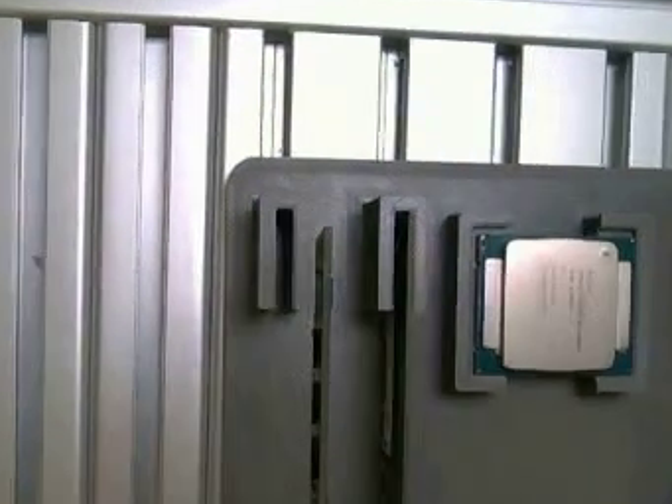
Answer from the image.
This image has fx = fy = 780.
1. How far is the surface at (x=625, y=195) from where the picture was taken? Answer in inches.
Roughly 10.9 inches
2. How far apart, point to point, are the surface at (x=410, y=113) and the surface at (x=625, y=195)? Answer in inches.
Roughly 3.1 inches
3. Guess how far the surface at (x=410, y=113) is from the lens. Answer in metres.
Roughly 0.274 metres
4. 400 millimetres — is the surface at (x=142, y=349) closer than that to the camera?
Yes
